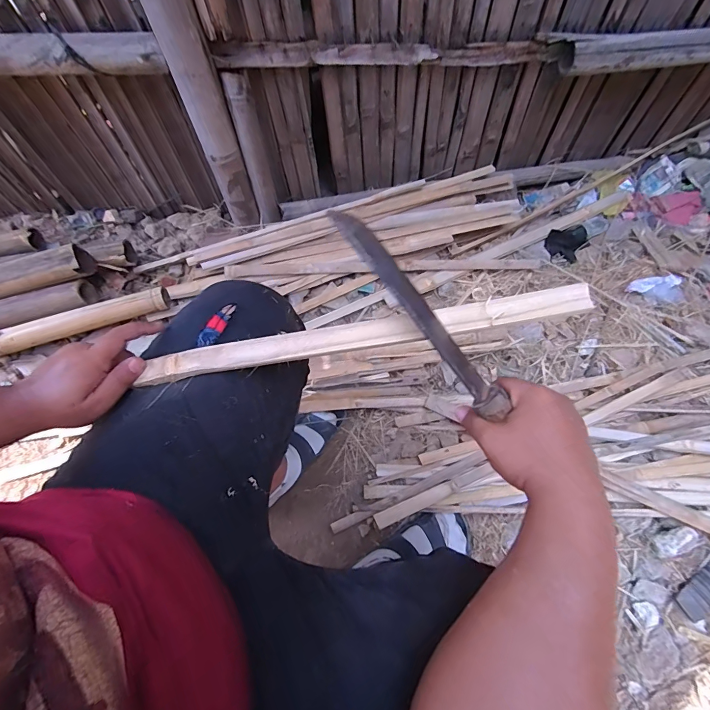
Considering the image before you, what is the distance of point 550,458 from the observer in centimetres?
29.3

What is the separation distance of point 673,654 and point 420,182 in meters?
1.028

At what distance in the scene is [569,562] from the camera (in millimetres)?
247

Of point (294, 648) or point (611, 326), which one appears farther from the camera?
point (611, 326)

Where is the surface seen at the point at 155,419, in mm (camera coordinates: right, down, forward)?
(-207, 67, 397)

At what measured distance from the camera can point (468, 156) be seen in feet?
3.200

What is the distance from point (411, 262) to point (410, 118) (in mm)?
326

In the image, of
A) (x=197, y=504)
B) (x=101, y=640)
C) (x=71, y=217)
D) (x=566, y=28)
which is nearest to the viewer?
(x=101, y=640)

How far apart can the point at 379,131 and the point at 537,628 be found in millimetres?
950

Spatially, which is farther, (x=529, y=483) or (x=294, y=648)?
(x=294, y=648)

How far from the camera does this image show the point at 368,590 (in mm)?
356

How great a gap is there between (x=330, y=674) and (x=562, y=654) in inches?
7.55

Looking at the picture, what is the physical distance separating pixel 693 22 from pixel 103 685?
1.418m

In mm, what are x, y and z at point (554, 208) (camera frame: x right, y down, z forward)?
(557, -409, 1063)

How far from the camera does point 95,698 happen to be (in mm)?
203

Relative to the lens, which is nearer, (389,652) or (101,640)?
(101,640)

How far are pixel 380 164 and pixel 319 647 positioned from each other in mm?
961

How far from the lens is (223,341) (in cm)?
40.7

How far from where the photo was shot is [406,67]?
77.6cm

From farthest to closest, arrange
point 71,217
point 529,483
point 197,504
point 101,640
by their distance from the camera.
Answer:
point 71,217 → point 197,504 → point 529,483 → point 101,640

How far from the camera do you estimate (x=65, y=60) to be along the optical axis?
63.8 cm

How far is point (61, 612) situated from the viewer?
0.220m

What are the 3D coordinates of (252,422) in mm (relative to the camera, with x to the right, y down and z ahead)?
(-116, 76, 429)
